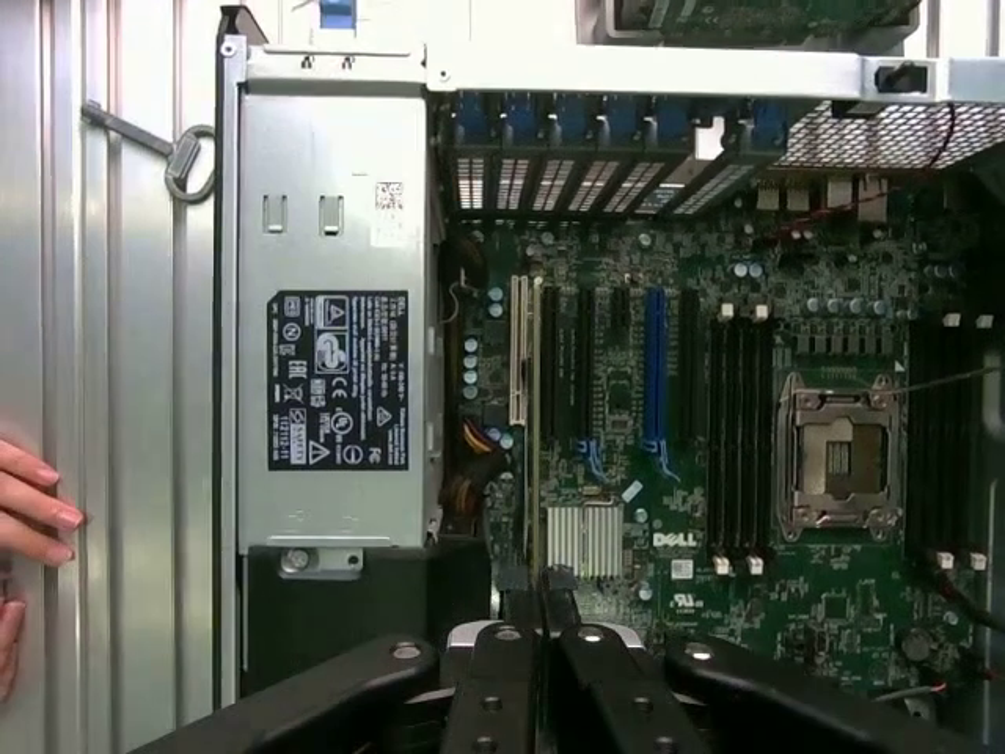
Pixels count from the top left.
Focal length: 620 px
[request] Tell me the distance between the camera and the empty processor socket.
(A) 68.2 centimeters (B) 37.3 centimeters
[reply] B
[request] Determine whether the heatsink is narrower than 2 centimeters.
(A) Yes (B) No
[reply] B
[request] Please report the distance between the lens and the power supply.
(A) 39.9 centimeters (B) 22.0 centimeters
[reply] B
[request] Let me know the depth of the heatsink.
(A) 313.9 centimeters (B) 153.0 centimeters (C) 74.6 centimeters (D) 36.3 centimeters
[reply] D
